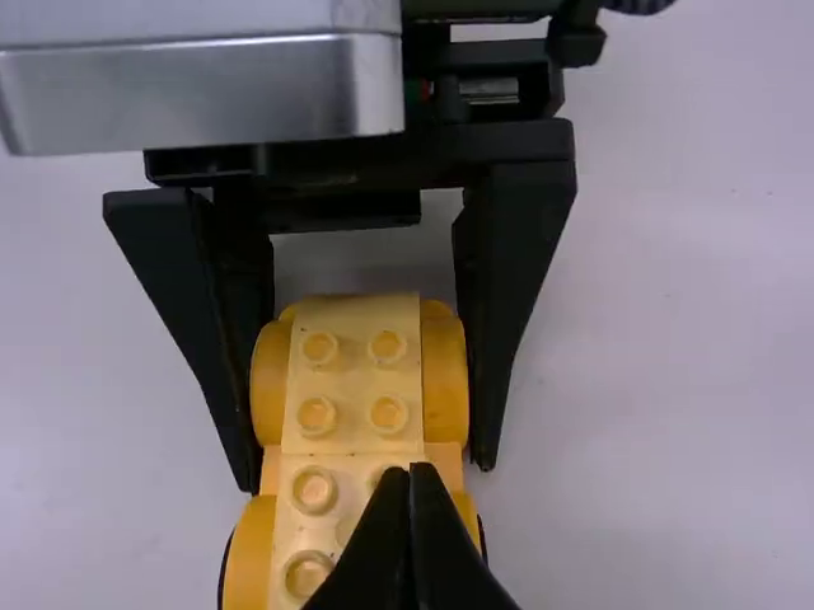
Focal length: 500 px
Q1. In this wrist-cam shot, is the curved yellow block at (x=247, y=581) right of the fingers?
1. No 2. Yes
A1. 1. No

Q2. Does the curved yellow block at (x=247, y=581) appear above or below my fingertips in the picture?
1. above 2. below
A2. 2. below

